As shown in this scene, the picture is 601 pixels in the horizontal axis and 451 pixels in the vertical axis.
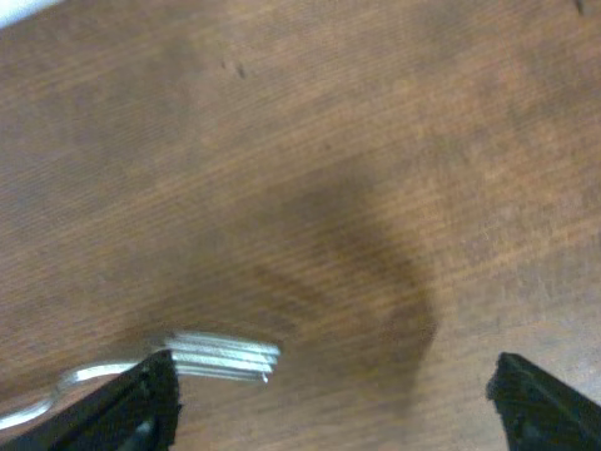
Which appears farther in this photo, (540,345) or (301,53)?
(301,53)

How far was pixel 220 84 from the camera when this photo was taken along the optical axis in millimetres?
141

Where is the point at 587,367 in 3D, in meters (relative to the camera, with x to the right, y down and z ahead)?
(0.081, 0.040, 0.107)

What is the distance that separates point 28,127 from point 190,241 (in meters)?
0.078

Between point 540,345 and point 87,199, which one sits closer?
point 540,345

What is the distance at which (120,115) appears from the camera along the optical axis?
0.488 ft

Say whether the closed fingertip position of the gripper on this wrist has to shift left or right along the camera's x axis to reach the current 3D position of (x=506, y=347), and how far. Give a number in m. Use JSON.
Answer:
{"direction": "right", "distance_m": 0.052}

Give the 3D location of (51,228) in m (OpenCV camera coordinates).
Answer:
(-0.087, 0.001, 0.150)

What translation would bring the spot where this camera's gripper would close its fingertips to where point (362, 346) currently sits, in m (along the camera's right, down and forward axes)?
(0.011, 0.002, 0.027)

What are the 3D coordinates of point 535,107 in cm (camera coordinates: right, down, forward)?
(7.2, -3.6, 11.8)

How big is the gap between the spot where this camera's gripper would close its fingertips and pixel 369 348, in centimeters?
3.0

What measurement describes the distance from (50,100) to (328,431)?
0.495ft

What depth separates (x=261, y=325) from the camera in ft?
0.425

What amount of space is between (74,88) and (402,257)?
13.2 centimetres

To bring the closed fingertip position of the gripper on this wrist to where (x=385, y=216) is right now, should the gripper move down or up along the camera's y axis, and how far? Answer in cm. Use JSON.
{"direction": "up", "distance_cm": 3.7}

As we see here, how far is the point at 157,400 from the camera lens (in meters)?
0.088

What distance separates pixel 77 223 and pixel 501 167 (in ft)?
0.468

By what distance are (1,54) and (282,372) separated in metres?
0.159

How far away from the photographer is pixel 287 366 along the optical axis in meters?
0.126

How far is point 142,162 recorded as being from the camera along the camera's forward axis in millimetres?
145

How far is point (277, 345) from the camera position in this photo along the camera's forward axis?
0.128 m

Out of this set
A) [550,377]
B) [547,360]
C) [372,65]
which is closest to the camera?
[550,377]

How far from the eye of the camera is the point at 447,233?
120mm

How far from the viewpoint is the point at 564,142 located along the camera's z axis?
0.115m

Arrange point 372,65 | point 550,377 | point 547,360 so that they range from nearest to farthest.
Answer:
1. point 550,377
2. point 547,360
3. point 372,65

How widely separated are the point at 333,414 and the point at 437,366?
34 millimetres
